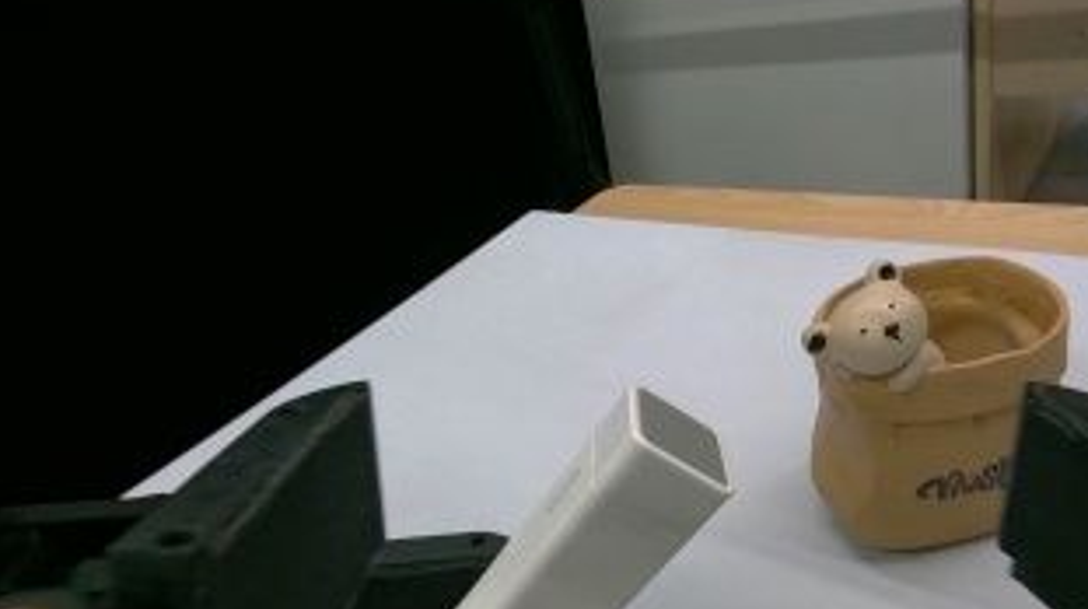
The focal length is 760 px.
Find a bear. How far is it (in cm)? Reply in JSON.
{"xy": [872, 334], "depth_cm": 21.2}
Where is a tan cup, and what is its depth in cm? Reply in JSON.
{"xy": [914, 446], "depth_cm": 23.5}
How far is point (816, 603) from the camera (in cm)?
25.8
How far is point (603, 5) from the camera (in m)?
1.635
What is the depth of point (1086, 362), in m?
0.318
